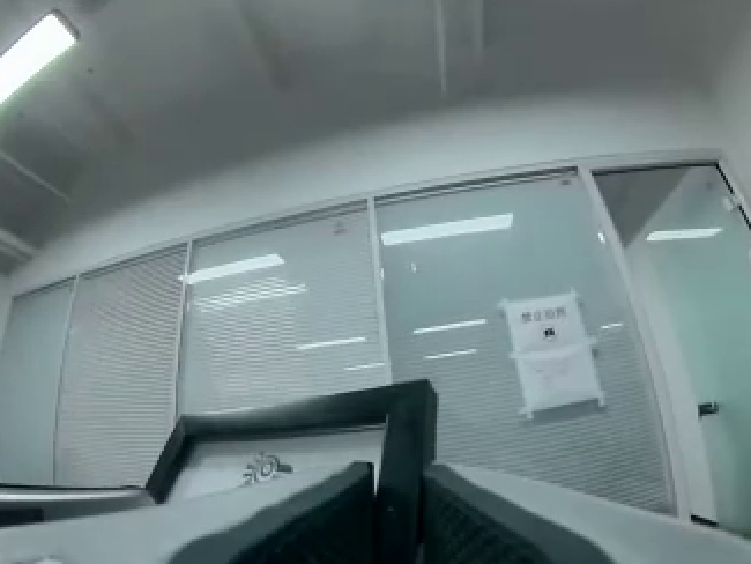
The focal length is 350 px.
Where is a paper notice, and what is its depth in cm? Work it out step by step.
Location: (553, 357)
Opposite edges: (543, 296), (562, 406)
Size in pixels = √((562 - 543)² + (406 - 296)²) = 112 px
Physical size ≈ 48.6 cm
Depth = focal length × physical size / size in pixels = 350 × 48.6 / 112 = 151.9 cm
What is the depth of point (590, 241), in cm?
158.6
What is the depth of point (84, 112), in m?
2.17
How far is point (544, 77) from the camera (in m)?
2.04
